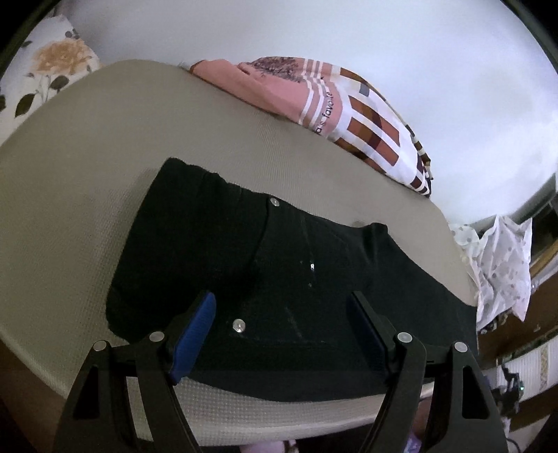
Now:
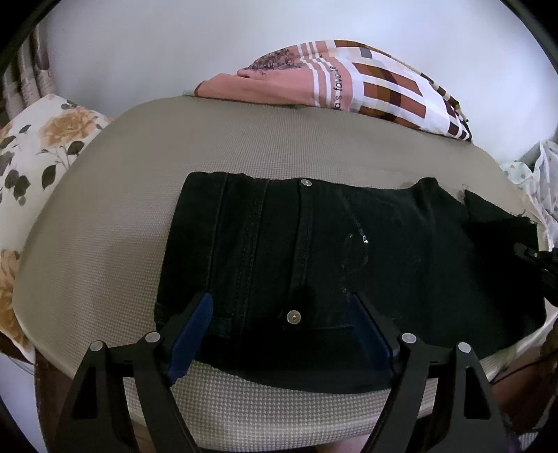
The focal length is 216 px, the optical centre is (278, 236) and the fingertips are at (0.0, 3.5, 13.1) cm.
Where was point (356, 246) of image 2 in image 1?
[306, 273]
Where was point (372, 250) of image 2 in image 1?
[319, 279]
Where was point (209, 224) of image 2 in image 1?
[179, 219]
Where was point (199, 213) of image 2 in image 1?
[171, 205]
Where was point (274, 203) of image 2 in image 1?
[243, 213]
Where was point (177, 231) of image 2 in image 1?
[145, 218]
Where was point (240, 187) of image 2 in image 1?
[215, 189]
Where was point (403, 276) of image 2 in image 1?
[340, 307]
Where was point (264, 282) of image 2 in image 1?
[219, 287]
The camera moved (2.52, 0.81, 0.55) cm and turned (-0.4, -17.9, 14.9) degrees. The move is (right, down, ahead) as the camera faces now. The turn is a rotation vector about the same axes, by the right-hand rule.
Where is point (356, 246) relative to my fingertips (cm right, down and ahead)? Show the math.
Match in image 1: (306, 273)
Lens distortion: too large to triangulate
Estimated depth ≈ 16.8 cm
Right of the camera ≈ 6.4 cm
Down from the camera ≈ 0.9 cm
From the fingertips = (right, down, depth) − fingertips = (6.4, 0.9, 16.8) − (0.0, 3.5, 13.1) = (6.4, -2.6, 3.7) cm
Would the fingertips close on that exact spot? no
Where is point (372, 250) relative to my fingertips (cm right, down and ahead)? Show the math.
Match in image 1: (319, 279)
Lens distortion: too large to triangulate
Estimated depth ≈ 17.0 cm
Right of the camera ≈ 7.9 cm
Down from the camera ≈ 1.2 cm
From the fingertips = (right, down, depth) − fingertips = (7.9, 1.2, 17.0) − (0.0, 3.5, 13.1) = (7.9, -2.3, 3.9) cm
Would the fingertips close on that exact spot? no
